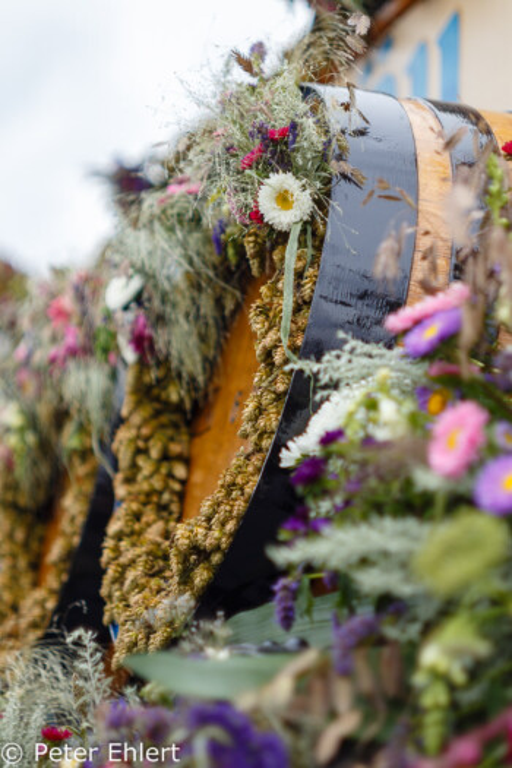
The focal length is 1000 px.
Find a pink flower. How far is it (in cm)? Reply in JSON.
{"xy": [427, 307], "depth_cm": 81.5}
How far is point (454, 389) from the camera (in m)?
0.785
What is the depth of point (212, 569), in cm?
101.6
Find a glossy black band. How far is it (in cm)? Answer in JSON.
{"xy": [332, 315], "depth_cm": 97.9}
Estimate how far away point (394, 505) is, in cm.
73.5
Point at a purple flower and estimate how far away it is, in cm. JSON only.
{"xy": [432, 332], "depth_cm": 79.1}
